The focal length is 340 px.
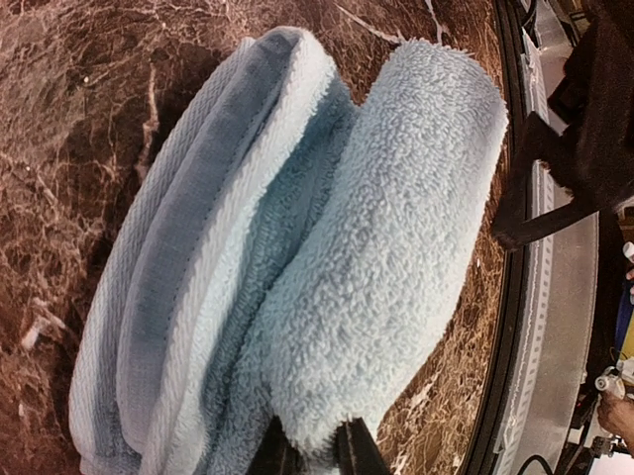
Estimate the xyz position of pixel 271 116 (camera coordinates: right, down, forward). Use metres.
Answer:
(-0.008, -0.027, 0.072)

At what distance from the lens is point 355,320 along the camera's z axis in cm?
6.9

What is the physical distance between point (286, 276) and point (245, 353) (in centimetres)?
2.2

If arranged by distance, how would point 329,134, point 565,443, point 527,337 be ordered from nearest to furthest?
point 329,134, point 527,337, point 565,443

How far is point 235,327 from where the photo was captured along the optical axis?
0.079 metres

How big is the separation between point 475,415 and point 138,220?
0.808 feet

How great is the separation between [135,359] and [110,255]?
0.027 meters

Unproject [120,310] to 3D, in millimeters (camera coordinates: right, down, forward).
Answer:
(-48, 18, 76)

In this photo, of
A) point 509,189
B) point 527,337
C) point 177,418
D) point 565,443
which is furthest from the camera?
point 565,443

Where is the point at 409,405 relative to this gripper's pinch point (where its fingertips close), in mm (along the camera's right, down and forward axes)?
(50, 33, 65)

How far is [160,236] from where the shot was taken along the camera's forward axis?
0.078m

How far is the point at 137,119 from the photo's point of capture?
90mm

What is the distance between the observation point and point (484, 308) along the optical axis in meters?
0.204

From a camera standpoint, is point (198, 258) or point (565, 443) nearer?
point (198, 258)

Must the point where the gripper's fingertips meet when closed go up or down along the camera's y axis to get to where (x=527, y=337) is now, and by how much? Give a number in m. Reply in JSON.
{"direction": "down", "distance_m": 0.033}

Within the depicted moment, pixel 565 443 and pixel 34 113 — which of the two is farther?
pixel 565 443

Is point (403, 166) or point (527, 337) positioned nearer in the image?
point (403, 166)

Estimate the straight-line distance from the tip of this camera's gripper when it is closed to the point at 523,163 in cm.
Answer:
15.1

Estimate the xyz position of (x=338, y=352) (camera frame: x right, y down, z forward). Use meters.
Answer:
(0.006, 0.024, 0.068)

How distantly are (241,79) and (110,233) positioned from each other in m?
0.056

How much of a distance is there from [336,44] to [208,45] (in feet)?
0.199

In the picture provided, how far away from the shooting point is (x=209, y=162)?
0.081 m

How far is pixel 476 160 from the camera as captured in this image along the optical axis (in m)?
0.073

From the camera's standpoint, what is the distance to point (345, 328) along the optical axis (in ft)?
0.226

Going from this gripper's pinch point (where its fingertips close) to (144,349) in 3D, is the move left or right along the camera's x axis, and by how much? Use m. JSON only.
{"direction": "left", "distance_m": 0.043}

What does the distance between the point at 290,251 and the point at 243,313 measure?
0.020 meters

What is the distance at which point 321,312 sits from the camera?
0.228ft
